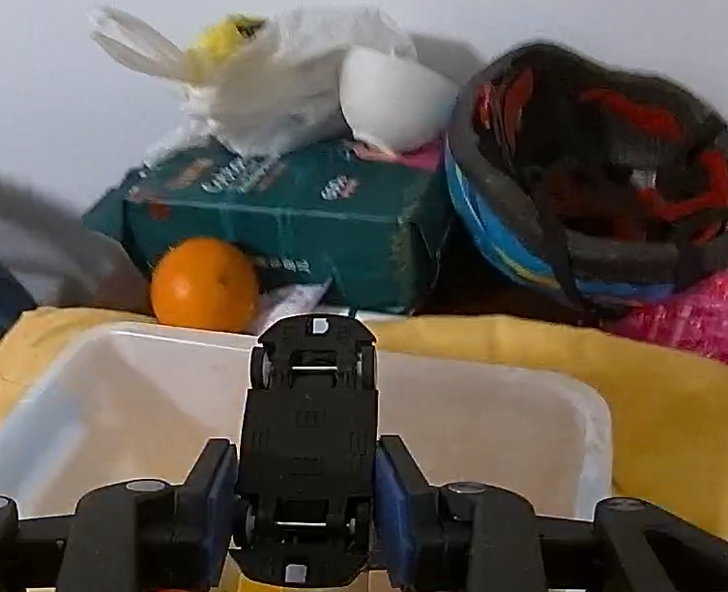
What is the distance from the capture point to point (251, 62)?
0.521m

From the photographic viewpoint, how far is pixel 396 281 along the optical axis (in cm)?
53.0

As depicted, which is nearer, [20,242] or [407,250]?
[407,250]

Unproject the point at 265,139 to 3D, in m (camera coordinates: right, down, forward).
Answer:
(-0.083, -0.132, 0.596)

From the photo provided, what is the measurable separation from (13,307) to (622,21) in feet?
2.392

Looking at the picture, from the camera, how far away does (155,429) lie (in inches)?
15.14

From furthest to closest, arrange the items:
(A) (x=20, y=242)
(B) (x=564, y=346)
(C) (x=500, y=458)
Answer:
(A) (x=20, y=242)
(B) (x=564, y=346)
(C) (x=500, y=458)

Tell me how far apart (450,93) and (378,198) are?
0.100 metres

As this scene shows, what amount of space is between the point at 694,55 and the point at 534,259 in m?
0.229

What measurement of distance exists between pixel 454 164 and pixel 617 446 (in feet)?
0.711

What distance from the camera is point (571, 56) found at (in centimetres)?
53.2

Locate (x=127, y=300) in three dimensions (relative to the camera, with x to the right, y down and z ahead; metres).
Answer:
(-0.213, 0.004, 0.626)

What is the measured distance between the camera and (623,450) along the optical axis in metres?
0.379

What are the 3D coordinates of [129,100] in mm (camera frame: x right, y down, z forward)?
(-261, -220, 756)

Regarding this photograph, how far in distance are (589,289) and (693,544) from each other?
406 millimetres

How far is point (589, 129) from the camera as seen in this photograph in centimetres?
56.5

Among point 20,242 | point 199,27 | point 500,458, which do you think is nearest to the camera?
point 500,458

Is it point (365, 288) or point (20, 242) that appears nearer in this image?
point (365, 288)

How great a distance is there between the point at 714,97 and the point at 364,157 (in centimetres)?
29.8

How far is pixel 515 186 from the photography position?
0.459 meters

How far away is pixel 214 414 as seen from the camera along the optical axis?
0.369 m

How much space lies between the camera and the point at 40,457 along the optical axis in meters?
0.325
